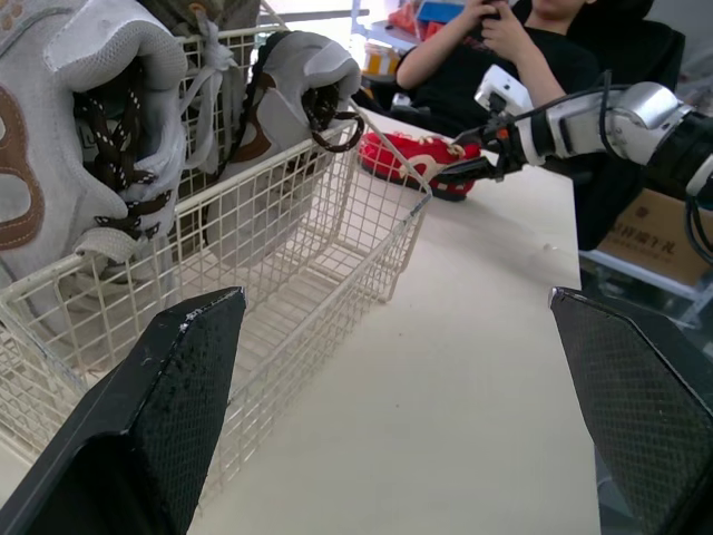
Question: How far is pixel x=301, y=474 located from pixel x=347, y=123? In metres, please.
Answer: 0.21 metres

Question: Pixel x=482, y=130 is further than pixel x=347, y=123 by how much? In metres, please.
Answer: 0.21 metres

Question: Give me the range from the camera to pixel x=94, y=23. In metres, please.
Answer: 0.13 metres

